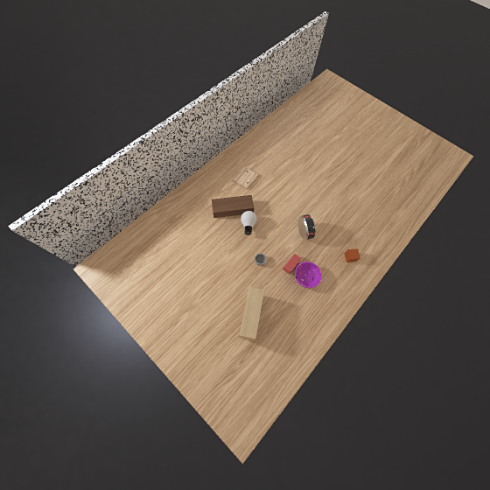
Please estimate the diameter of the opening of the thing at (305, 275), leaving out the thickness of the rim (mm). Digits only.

82

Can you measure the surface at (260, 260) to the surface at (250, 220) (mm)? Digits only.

141

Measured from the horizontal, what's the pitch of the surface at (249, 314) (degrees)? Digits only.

0

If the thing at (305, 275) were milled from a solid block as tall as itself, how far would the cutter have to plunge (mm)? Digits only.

23

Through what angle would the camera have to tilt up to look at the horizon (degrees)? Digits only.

67

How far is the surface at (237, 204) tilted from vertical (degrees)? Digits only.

90

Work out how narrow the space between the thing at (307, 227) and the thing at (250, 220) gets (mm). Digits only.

148

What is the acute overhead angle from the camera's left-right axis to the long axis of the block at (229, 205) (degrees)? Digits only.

9

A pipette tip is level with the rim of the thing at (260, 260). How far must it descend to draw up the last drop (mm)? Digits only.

17

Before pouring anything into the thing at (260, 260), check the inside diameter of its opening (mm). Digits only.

35

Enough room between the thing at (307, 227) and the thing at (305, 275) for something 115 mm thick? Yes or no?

no

